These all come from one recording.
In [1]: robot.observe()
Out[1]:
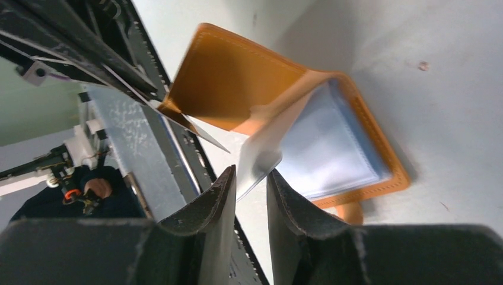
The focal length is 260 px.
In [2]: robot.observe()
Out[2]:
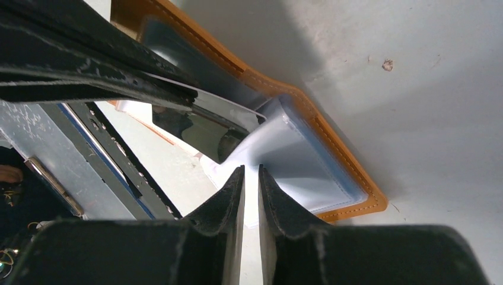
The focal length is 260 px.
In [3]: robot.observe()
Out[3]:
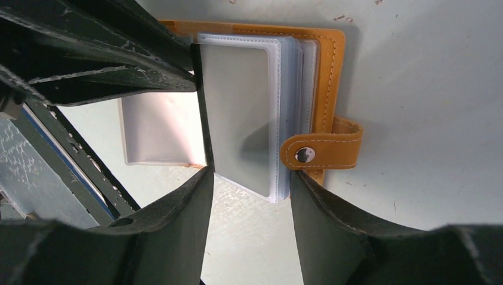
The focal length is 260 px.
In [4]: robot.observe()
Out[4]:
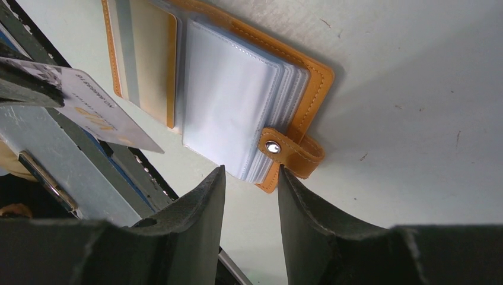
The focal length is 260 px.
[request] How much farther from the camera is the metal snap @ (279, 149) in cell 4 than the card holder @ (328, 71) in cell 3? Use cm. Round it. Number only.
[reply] 2
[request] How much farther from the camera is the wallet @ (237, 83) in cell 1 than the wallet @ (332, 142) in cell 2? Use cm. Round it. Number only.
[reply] 2
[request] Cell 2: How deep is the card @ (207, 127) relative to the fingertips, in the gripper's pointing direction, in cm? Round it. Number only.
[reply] 2
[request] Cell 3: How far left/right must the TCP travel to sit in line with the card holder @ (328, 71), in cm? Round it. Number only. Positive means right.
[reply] 4
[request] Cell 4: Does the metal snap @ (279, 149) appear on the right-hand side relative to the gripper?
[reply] Yes
